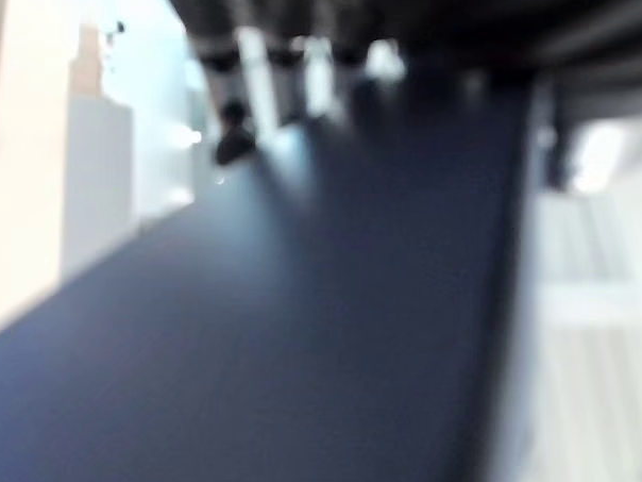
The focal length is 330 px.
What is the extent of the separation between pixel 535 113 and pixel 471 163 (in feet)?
0.083

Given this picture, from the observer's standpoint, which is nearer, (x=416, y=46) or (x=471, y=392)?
(x=471, y=392)

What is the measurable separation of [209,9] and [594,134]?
0.097 meters

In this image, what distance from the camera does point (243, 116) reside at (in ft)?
0.313

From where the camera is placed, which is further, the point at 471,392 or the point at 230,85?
the point at 230,85

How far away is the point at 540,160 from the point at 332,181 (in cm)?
4.5

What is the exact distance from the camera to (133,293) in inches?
1.59

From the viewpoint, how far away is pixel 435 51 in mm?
82

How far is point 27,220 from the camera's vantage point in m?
0.209

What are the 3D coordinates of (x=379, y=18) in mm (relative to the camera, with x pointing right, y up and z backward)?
(13, 50, -79)

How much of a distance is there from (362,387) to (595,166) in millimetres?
100

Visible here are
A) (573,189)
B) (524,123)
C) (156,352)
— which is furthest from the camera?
(573,189)

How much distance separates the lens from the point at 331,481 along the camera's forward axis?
27 mm

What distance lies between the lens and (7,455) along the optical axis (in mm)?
27

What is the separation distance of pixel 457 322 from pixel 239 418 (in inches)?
1.05

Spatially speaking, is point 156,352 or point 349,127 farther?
point 349,127

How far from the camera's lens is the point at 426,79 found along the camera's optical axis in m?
0.087

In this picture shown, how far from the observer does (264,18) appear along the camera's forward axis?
3.26 inches

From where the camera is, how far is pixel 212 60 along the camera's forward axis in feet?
0.289

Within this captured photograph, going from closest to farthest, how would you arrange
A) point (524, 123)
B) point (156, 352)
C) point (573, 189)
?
point (156, 352)
point (524, 123)
point (573, 189)

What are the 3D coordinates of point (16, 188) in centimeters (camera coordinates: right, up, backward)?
(-18.5, 3.1, -20.7)

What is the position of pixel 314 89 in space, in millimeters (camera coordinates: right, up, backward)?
(-2, 45, -104)

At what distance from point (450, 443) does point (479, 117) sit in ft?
0.210
